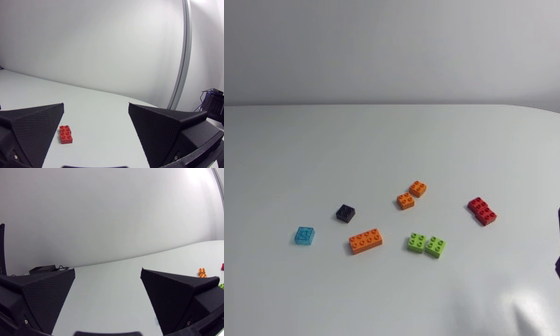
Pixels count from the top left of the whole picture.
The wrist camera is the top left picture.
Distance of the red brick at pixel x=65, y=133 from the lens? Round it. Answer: 26 cm
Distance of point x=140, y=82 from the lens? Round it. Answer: 83 cm
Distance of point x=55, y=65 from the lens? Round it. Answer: 73 cm
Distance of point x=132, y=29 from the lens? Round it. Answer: 72 cm
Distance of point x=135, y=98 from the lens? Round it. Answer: 86 cm
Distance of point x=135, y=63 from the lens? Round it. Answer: 79 cm
